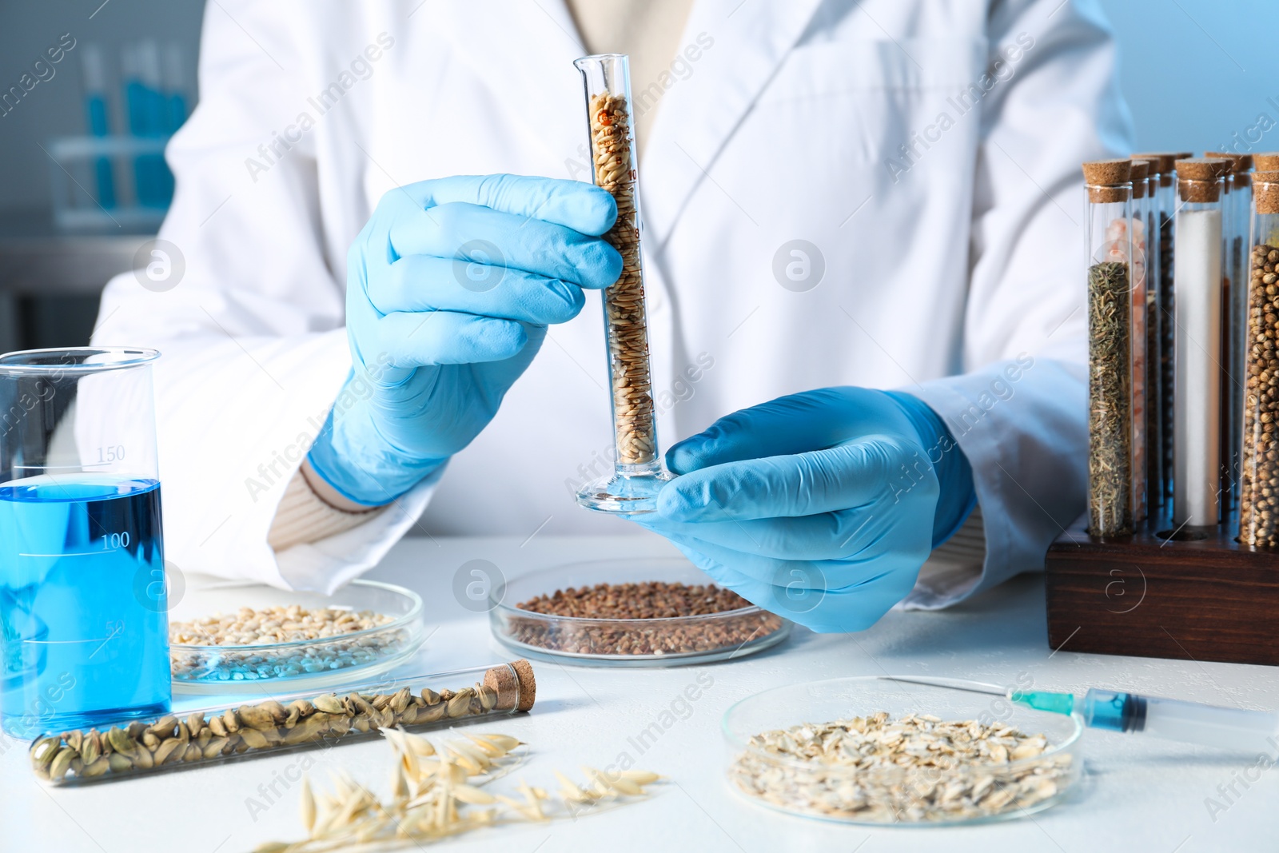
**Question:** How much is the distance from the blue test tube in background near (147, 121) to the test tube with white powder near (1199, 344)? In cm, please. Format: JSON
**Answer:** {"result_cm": 111.9}

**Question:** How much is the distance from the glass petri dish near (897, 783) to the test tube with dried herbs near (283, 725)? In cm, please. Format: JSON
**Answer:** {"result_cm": 17.1}

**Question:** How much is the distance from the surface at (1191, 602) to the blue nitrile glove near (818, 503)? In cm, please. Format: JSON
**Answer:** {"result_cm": 12.2}

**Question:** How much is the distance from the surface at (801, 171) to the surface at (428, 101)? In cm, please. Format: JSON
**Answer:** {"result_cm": 16.2}

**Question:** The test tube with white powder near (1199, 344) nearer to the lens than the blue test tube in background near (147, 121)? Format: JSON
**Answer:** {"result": true}

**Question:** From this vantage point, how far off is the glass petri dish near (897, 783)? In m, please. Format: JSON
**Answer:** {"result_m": 0.435}

